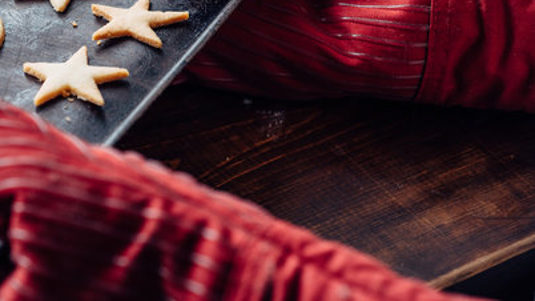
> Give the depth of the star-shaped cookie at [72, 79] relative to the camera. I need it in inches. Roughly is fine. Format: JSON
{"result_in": 22}
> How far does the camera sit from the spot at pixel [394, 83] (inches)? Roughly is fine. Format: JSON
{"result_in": 23}
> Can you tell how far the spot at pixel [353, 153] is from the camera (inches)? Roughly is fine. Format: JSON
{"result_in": 23}
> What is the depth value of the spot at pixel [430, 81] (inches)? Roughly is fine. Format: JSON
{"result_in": 23}
